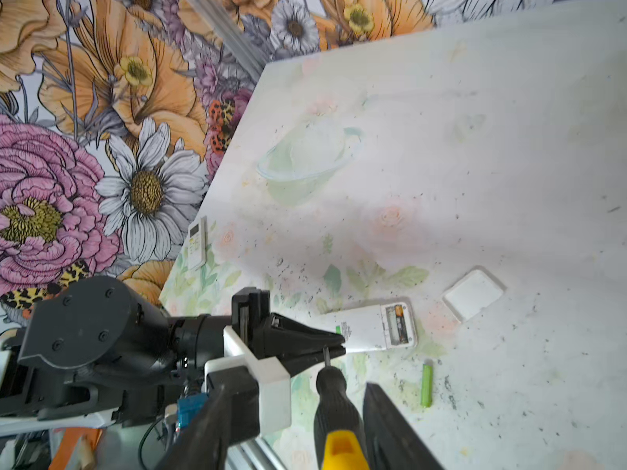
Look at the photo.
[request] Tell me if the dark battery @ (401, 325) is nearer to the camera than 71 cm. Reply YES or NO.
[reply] YES.
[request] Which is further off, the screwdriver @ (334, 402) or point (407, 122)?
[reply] point (407, 122)
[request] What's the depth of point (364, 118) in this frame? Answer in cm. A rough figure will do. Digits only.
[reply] 50
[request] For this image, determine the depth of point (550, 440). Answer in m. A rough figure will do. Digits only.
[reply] 0.25
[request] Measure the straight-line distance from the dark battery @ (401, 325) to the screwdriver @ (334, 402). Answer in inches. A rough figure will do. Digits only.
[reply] 9
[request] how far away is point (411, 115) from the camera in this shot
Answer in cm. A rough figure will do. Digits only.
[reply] 45
